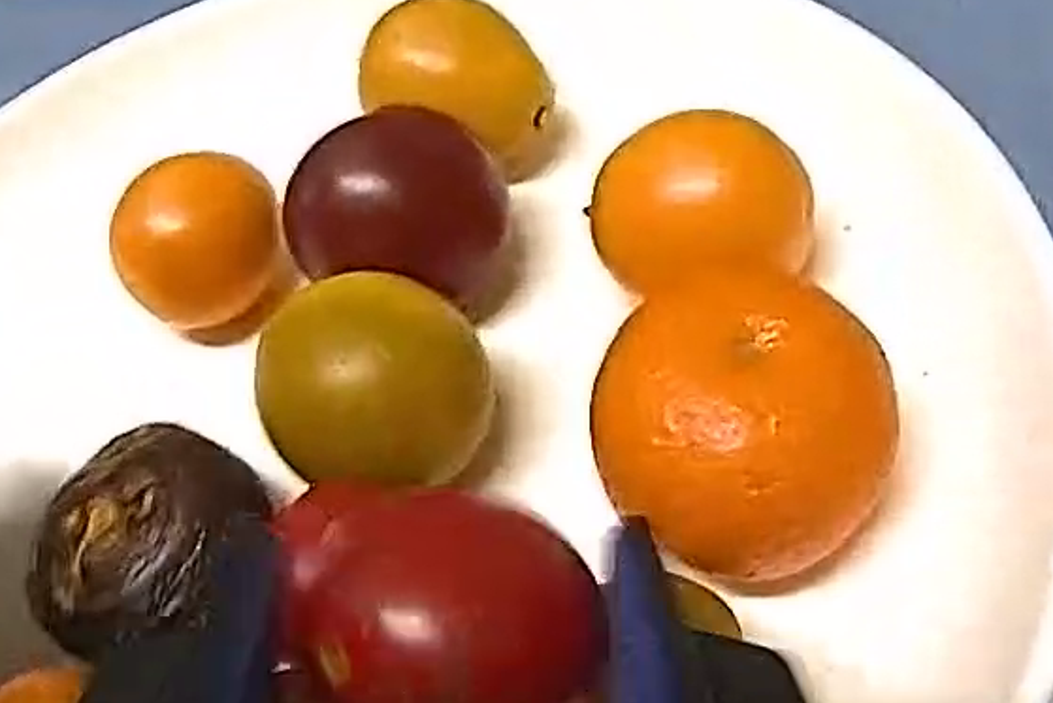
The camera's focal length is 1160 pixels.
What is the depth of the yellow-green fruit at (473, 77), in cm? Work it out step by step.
Physical size ≈ 4.0 cm
Opposite edges: (371, 32), (550, 112)
Size in the image = √((550 − 371)² + (112 − 32)²) = 196 px
Distance = focal length × physical size / size in the image = 1160 × 4.0 / 196 = 23.7 cm
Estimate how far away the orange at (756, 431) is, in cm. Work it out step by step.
Physical size ≈ 4.4 cm
Opposite edges: (632, 316), (860, 527)
Size in the image = √((860 − 632)² + (527 − 316)²) = 311 px
Distance = focal length × physical size / size in the image = 1160 × 4.4 / 311 = 16.4 cm
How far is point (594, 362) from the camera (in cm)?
20.6
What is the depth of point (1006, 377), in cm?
15.8
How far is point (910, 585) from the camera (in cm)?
15.4
